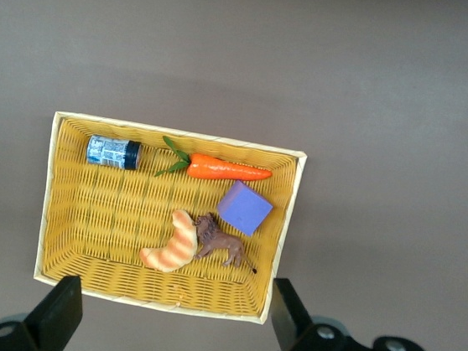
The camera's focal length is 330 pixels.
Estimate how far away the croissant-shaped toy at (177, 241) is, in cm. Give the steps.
Physical size ≈ 10.4 cm
Edges: (154, 268), (194, 222)
Apparent size = √((194 - 154)² + (268 - 222)²) = 61 px
Depth = focal length · physical size / apparent size = 330 · 10.4 / 61 = 56.3 cm
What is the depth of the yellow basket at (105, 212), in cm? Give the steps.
Physical size ≈ 38.3 cm
Edges: (44, 198), (283, 240)
Apparent size = √((283 - 44)² + (240 - 198)²) = 243 px
Depth = focal length · physical size / apparent size = 330 · 38.3 / 243 = 52.0 cm
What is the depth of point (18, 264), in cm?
58.5
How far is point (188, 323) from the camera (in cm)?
60.1
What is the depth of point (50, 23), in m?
0.53
